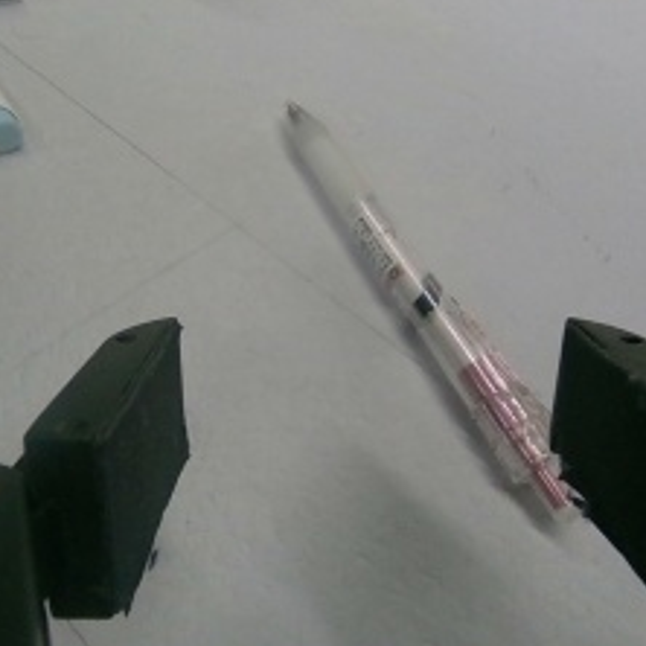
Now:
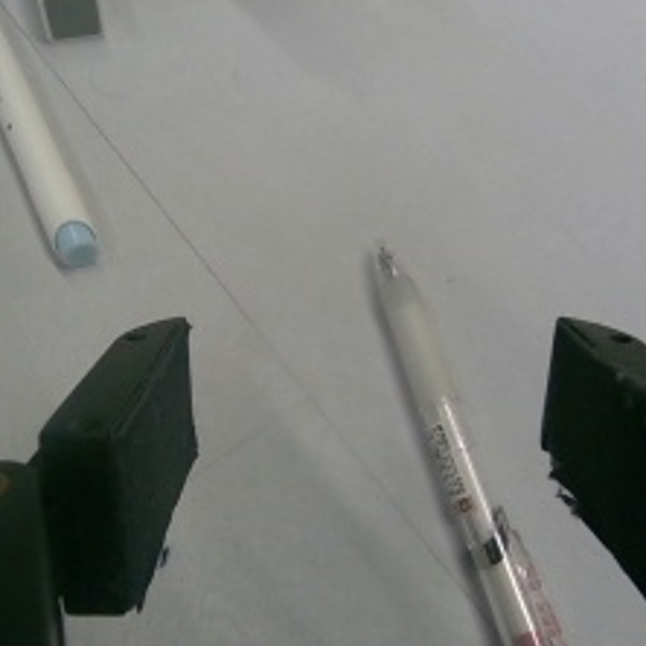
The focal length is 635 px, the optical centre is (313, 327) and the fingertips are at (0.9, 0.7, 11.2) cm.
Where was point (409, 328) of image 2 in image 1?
[322, 156]
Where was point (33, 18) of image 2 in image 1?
out of view
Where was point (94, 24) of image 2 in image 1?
out of view
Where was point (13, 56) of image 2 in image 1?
out of view
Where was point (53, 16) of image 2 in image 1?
out of view
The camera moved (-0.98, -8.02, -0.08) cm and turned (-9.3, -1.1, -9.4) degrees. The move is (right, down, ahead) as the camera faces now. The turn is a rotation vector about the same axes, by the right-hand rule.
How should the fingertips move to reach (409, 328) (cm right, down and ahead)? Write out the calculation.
In image 1: (322, 156)
Lens distortion: small
Corrected for the turn = (322, 156) rotated by (9.3, 1.1, 9.4) degrees = (373, 45)
Parallax in y = 45 - 328 = -283 px
Pixels from centre = 45 - 327 = -282 px
Depth = (focal length * move down - pixels from centre * move ahead) / parallax = (635 * (-8.02) - (-282) * (-0.08)) / (-283) = (-5092.7 - 22.56) / (-283) = -5115.26 / (-283) = 18.1 cm
Right of the camera = (x - centre x) * depth / focal length = (409 - 313) * 18.1 / 635 = 2.7 cm
Down from the camera = (y - centre y) * depth / focal length = (328 - 327) * 18.1 / 635 = 0.0 cm
From the fingertips = (right, down, depth) - fingertips = (2.7, 0.0, 18.1) - (0.9, 0.7, 11.2) = (1.8, -0.7, 6.9) cm
Between the fingers? no
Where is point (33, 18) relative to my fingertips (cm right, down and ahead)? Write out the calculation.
In image 1: out of view, so can't triangulate
Depth by eye ≈ 22.5 cm
Right of the camera ≈ -10.0 cm
Down from the camera ≈ -11.1 cm
From the fingertips = (right, down, depth) - fingertips = (-10.0, -11.1, 22.5) - (0.9, 0.7, 11.2) = (-10.9, -11.8, 11.3) cm
Between the fingers? no
